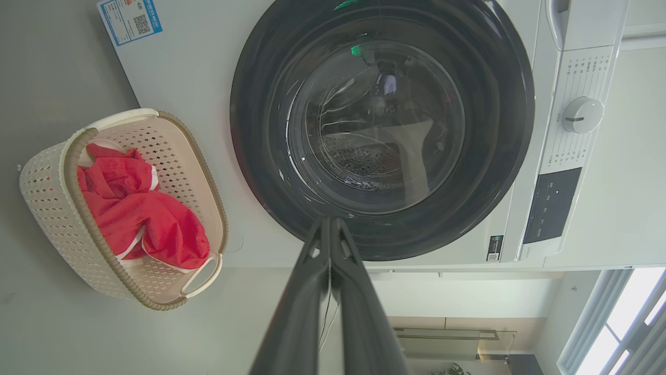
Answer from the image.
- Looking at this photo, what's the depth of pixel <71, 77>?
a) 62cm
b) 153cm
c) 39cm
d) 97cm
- c
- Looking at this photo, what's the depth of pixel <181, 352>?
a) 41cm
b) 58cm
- b
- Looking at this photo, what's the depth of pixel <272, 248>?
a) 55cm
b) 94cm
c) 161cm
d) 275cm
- a
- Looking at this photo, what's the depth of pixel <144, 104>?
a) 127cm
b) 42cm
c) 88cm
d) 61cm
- b
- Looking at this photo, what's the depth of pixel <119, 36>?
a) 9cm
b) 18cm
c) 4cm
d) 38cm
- d
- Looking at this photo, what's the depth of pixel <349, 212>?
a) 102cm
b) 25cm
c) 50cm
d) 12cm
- c
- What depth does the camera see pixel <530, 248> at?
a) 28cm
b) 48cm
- b
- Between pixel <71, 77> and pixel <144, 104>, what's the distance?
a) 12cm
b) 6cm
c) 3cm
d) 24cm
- a
